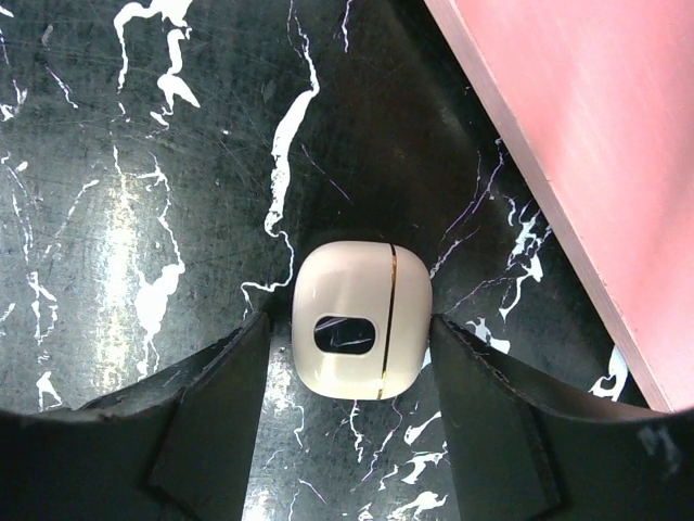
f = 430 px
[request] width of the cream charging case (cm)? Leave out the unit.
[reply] 4.3
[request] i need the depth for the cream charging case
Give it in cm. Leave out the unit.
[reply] 12.8
